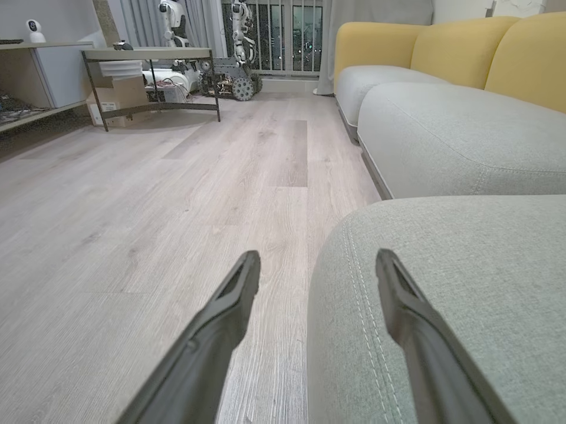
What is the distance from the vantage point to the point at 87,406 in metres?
0.50

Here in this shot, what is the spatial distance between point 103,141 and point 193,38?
1.91m

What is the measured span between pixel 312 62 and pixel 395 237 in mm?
3534

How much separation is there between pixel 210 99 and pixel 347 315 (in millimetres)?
2998

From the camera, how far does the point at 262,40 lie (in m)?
3.32

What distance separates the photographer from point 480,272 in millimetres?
216

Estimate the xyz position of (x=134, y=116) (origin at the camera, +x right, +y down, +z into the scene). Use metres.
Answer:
(-1.036, -0.670, 2.184)

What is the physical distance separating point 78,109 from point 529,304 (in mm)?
2793

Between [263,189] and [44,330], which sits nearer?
[44,330]

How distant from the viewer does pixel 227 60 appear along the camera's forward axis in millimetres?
2838

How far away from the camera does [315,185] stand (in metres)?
1.20

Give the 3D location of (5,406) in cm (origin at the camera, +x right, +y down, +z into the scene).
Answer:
(-45.8, 32.0, 51.0)

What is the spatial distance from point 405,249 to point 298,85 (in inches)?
133.32

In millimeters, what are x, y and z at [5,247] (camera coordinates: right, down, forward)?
(-797, 101, 913)

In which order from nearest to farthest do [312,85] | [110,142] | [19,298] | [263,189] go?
[19,298] < [263,189] < [110,142] < [312,85]

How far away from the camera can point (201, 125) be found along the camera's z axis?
6.733ft

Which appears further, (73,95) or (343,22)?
(343,22)

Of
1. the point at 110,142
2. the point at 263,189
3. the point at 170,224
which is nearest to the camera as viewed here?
the point at 170,224

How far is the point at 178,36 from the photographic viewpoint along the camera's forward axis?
2805mm

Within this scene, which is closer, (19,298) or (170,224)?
(19,298)

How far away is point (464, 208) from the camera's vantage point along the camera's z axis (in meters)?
0.31

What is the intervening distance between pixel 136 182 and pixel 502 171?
1.26 metres

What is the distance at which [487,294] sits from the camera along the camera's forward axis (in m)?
0.20
